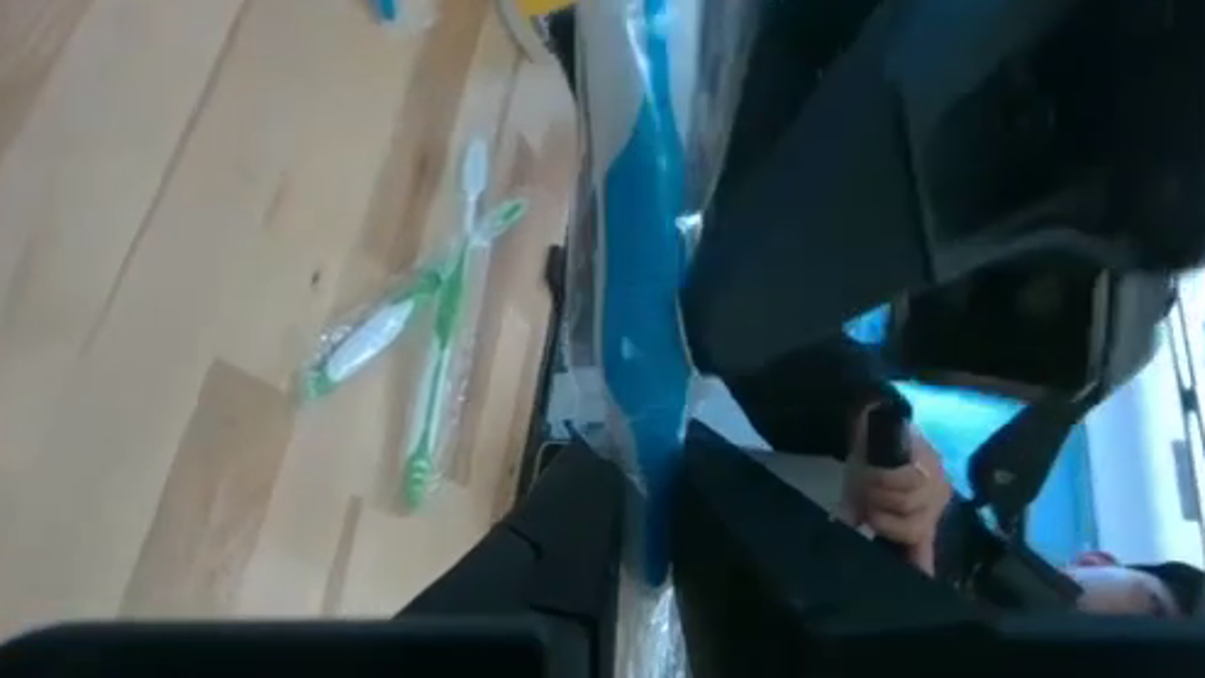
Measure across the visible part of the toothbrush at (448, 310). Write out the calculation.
Actual size ≈ 19.8 cm
Opposite edges: (414, 506), (478, 139)
Size in pixels = sqrt((478 - 414)^2 + (506 - 139)^2) = 373 px
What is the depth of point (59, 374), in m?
0.224
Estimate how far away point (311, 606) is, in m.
0.312
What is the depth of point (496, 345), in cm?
45.0
